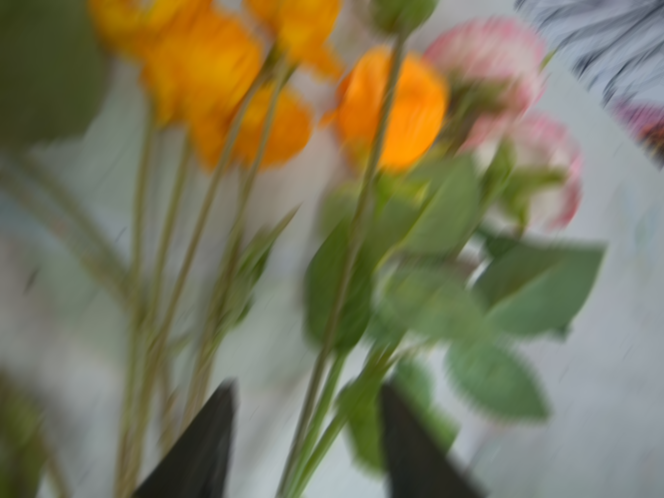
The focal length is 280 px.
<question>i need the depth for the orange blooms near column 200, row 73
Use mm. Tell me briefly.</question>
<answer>105 mm, roughly.</answer>
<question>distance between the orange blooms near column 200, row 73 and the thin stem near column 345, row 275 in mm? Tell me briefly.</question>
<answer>Just about 101 mm.</answer>
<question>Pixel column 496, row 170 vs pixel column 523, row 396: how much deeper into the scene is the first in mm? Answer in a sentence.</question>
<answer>That's about 56 mm.</answer>
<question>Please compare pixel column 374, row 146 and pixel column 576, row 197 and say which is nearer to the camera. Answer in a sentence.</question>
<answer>Pixel column 374, row 146 is closer to the camera.</answer>
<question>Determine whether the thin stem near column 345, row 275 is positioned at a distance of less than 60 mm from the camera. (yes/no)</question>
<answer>no</answer>
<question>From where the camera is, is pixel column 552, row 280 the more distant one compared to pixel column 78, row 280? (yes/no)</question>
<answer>yes</answer>
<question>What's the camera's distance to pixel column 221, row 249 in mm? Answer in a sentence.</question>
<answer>The depth is 136 mm.</answer>
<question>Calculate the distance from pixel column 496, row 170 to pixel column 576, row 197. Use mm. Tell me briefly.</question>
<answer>roughly 42 mm</answer>
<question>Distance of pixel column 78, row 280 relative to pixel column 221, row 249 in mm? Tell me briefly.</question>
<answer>Roughly 59 mm in a straight line.</answer>
